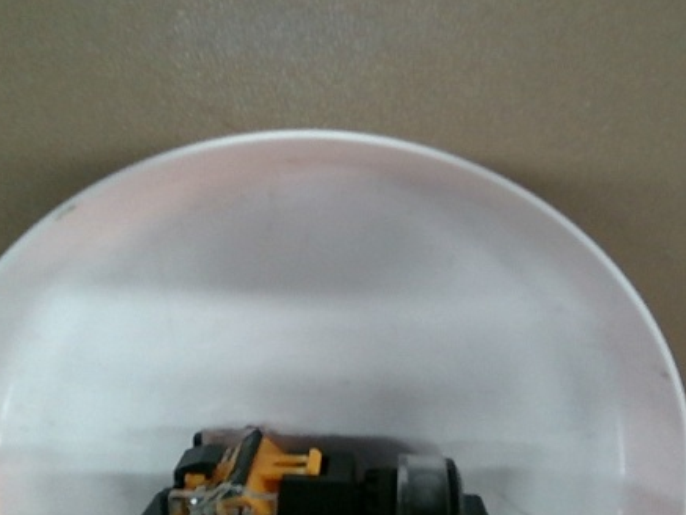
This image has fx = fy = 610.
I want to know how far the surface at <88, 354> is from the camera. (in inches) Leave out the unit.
6.0

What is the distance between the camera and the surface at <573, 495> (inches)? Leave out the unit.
6.2

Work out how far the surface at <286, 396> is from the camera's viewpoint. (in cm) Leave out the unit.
15.5

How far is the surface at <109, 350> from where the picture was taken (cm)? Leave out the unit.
15.2

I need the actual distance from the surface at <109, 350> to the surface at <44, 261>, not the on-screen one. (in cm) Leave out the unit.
2.7

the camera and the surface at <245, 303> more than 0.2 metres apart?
No

